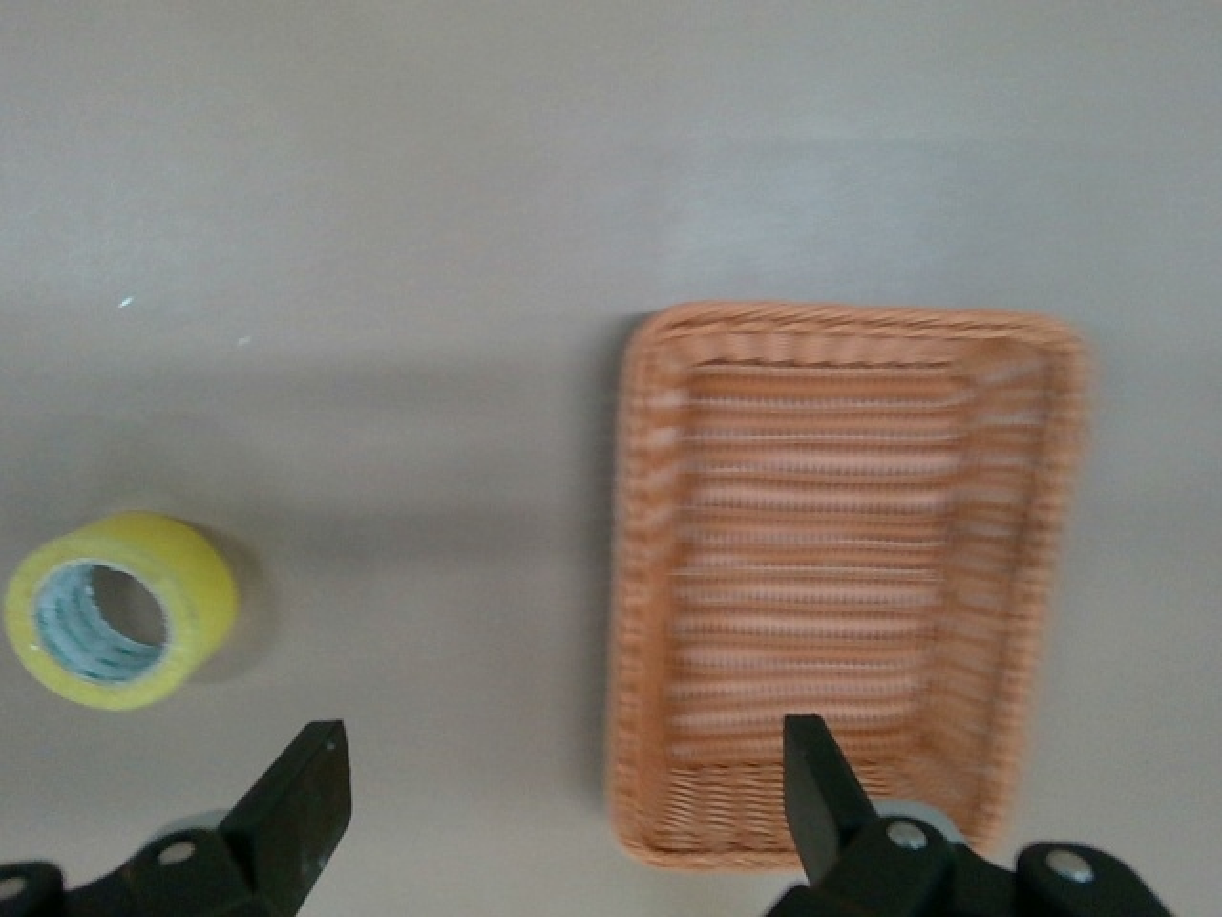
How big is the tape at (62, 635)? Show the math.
Real size ≈ 10.7 cm
Edges: (82, 530), (165, 696)
Size in pixels = √((165 − 82)² + (696 − 530)²) = 186 px
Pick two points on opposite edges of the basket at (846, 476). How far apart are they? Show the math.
Real size ≈ 24.5 cm
Edges: (615, 582), (1045, 597)
Size in pixels = √((1045 − 615)² + (597 − 582)²) = 430 px
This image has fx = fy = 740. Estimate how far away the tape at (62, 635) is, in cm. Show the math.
Depth = focal length × real size ÷ size in pixels = 740 × 10.7 ÷ 186 = 42.6 cm
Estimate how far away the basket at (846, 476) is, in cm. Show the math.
Depth = focal length × real size ÷ size in pixels = 740 × 24.5 ÷ 430 = 42.2 cm
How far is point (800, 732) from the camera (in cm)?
13.9
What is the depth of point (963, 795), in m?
0.467
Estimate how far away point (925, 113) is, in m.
0.414
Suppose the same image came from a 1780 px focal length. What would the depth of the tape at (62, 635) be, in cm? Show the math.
Depth = focal length × real size ÷ size in pixels = 1780 × 10.7 ÷ 186 = 102.4 cm
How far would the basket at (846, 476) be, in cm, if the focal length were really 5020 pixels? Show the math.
Depth = focal length × real size ÷ size in pixels = 5020 × 24.5 ÷ 430 = 286.0 cm
